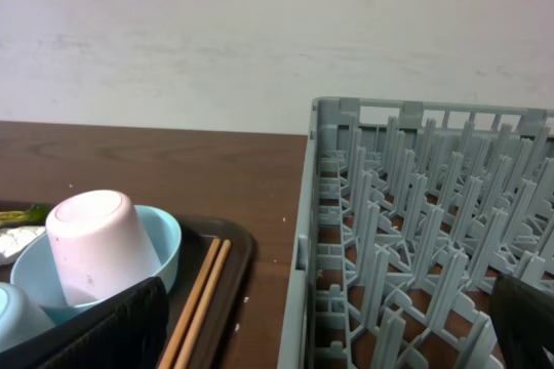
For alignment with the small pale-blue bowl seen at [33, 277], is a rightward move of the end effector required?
no
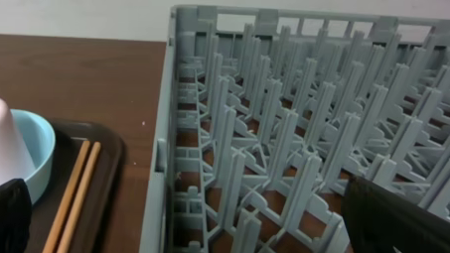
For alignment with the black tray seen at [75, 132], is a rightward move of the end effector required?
no
